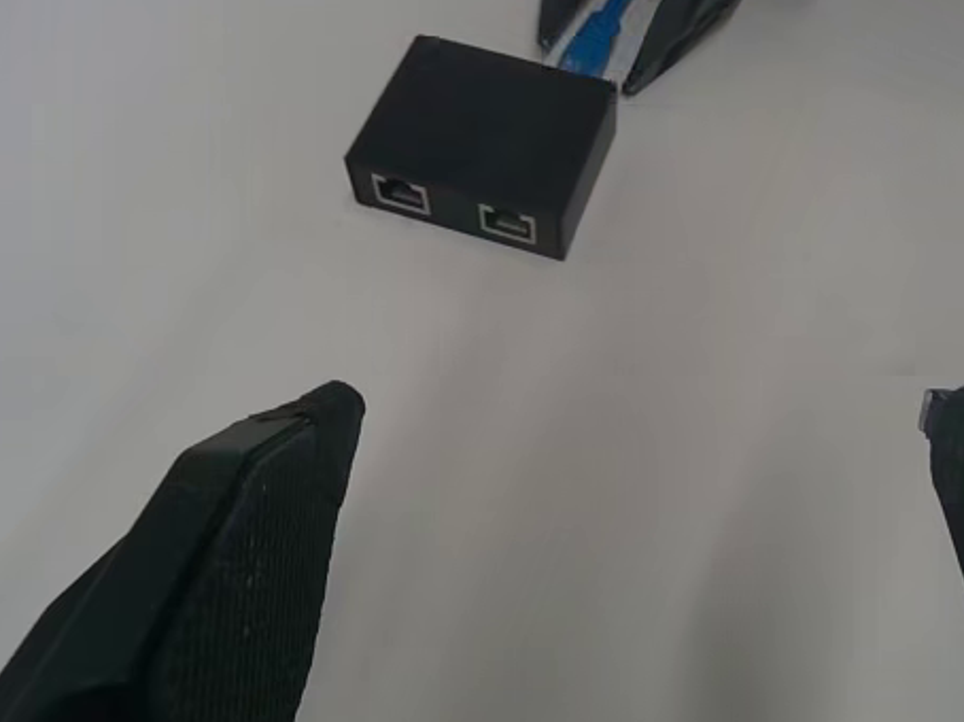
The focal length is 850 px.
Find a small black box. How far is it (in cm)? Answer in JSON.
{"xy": [483, 145], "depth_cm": 19.9}
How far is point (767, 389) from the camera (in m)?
0.189
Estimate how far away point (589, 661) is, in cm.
16.2
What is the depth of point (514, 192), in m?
0.192
